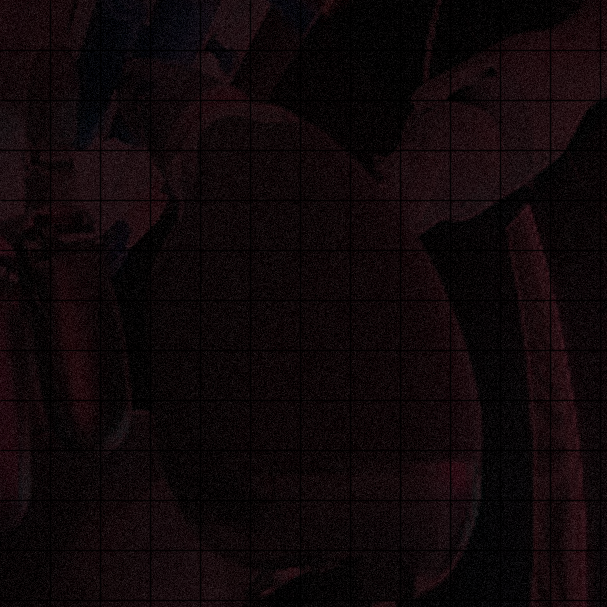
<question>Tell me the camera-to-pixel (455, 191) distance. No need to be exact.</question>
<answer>about 37 centimetres</answer>
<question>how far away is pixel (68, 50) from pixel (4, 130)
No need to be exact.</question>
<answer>about 4 centimetres</answer>
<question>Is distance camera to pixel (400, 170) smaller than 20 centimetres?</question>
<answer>no</answer>
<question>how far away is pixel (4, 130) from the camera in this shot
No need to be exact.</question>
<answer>about 10 centimetres</answer>
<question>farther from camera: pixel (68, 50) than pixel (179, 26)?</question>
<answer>no</answer>
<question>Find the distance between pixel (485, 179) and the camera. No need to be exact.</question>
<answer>about 37 centimetres</answer>
